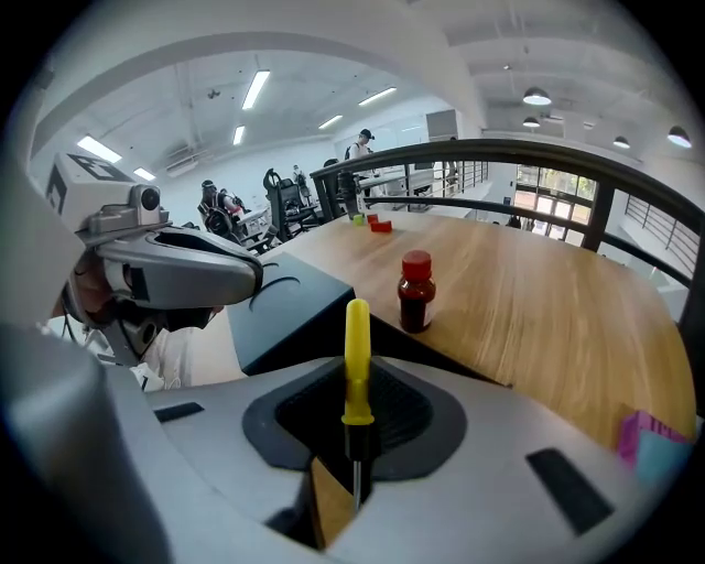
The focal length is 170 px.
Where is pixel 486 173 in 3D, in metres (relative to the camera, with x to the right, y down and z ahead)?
(4.628, -3.697, 4.511)

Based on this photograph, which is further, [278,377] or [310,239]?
[310,239]

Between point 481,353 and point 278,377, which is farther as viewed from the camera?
point 481,353

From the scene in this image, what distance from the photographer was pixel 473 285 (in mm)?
249

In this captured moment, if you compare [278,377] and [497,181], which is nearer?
[278,377]

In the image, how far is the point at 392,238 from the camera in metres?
0.461

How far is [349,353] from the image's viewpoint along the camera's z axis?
111 millimetres

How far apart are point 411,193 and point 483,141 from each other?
1.895 m

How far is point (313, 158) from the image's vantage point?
18.187 ft

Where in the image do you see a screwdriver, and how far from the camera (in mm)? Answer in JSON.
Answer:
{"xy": [356, 350], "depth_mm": 112}

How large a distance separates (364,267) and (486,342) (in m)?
0.267

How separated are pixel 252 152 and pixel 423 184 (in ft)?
18.911

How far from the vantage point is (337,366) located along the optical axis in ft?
0.312

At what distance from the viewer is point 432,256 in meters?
0.346

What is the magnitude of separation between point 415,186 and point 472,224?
2.265m

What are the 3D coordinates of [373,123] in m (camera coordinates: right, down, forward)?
(0.531, -4.981, 4.288)

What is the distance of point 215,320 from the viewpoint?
1.008 ft

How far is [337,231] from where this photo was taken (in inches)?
24.32
